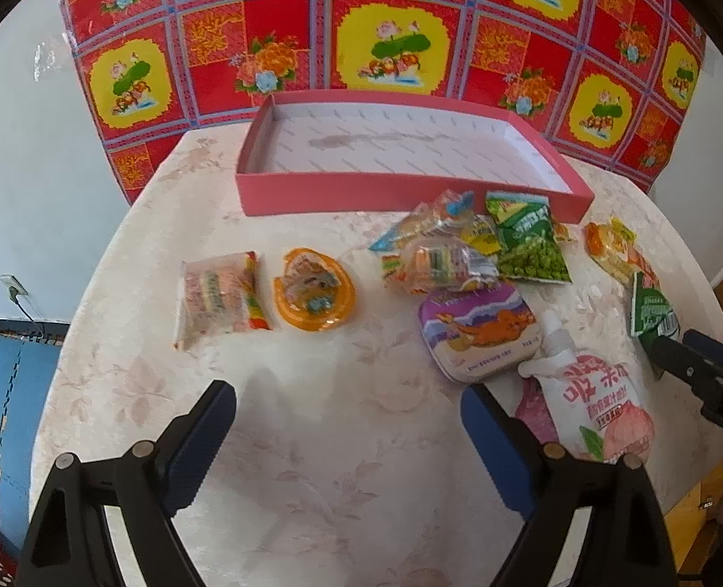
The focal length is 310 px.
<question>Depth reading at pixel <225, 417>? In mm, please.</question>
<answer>Approximately 96mm.</answer>
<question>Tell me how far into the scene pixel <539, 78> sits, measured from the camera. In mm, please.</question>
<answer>253mm.</answer>
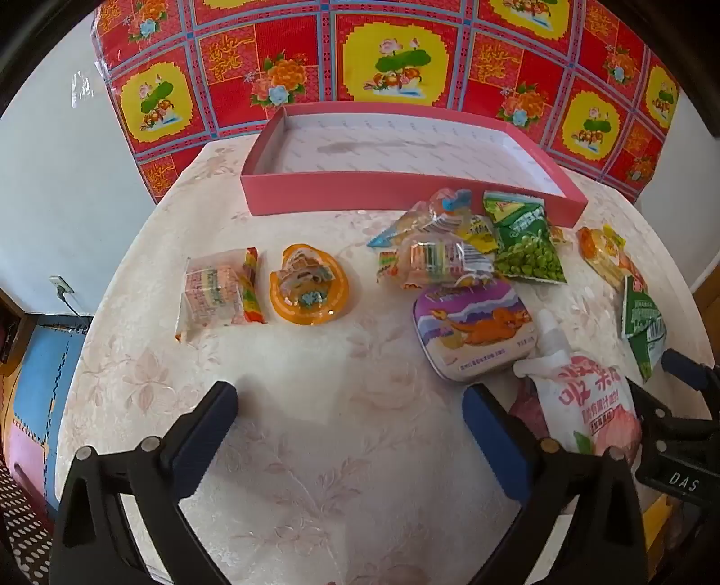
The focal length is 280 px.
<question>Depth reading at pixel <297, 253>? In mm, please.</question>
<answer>Approximately 136mm.</answer>
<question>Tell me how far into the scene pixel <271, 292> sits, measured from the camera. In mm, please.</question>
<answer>128mm.</answer>
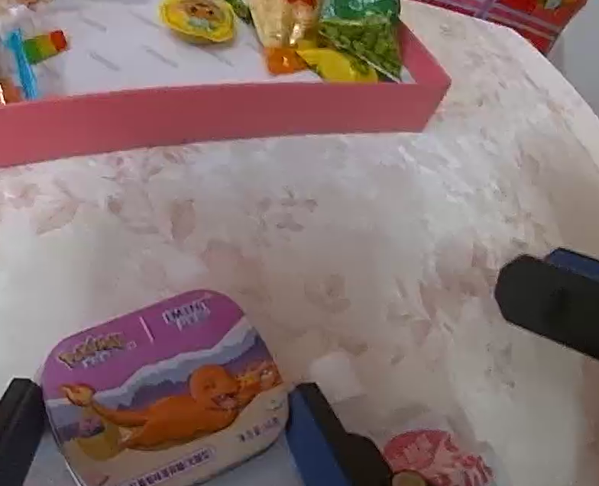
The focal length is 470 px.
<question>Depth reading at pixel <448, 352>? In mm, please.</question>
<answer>Approximately 174mm.</answer>
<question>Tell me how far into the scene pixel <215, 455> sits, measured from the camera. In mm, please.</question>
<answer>108mm.</answer>
